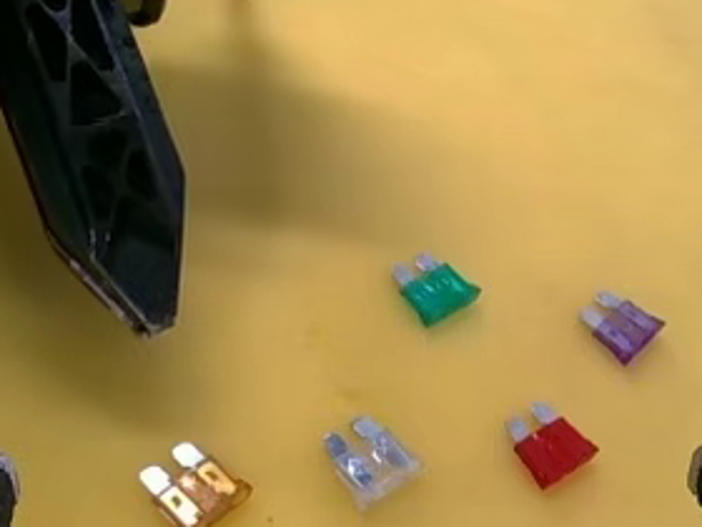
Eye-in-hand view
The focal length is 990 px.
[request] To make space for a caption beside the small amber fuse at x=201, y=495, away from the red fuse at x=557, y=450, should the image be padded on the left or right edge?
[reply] left
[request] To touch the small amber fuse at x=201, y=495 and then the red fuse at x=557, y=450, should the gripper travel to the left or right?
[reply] right
